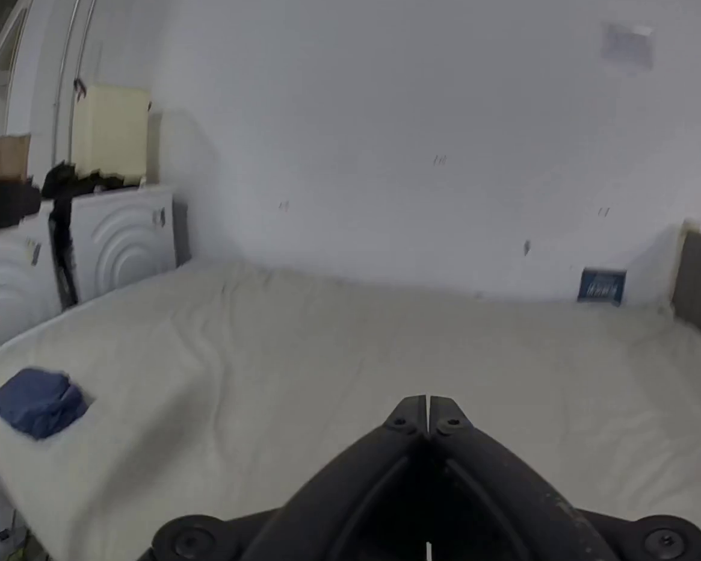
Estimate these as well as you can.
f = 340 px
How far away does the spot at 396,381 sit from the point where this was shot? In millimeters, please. 664 millimeters.
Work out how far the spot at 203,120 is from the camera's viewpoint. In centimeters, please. 148.3 centimeters.
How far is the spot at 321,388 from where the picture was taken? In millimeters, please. 648 millimeters.
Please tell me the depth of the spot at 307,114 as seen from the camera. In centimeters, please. 126.8 centimeters.
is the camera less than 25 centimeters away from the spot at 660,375 No.
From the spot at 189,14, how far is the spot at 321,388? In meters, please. 1.966 meters.
